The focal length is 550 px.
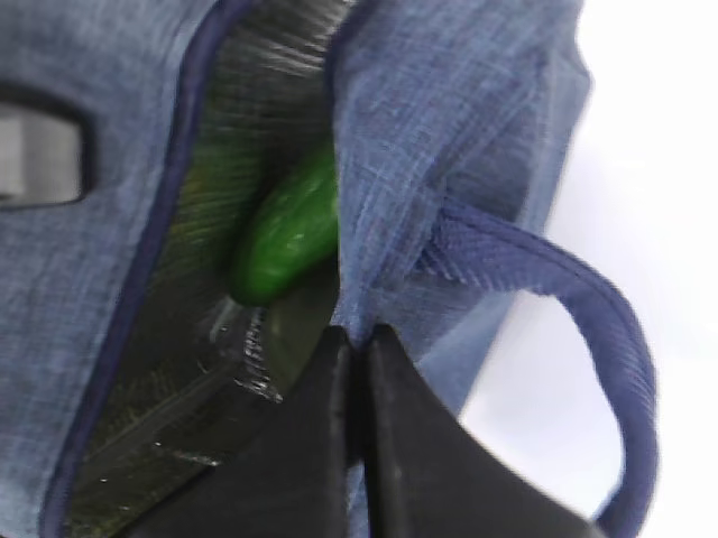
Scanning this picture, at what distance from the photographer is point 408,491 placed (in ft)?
0.211

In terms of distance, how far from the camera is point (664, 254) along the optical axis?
261 millimetres

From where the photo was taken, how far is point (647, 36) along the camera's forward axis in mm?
280

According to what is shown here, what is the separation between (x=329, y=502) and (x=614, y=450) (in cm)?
24.3

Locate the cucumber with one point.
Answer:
(290, 230)

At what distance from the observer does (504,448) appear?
285 millimetres

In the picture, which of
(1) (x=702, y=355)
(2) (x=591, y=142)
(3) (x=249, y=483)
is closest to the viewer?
(3) (x=249, y=483)

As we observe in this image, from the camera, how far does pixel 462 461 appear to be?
7.1cm

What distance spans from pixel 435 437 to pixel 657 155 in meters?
0.244

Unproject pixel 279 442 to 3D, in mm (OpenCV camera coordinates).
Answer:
(-11, 27, 77)

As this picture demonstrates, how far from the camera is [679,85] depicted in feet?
0.883

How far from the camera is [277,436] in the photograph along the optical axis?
7.8cm

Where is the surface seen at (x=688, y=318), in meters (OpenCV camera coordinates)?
(0.149, 0.032, 0.253)

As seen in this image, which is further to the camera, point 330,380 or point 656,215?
point 656,215

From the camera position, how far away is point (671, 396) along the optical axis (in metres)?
0.252

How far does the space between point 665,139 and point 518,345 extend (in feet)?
0.406

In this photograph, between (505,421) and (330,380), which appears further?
(505,421)

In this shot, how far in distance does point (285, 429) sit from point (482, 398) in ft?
0.767
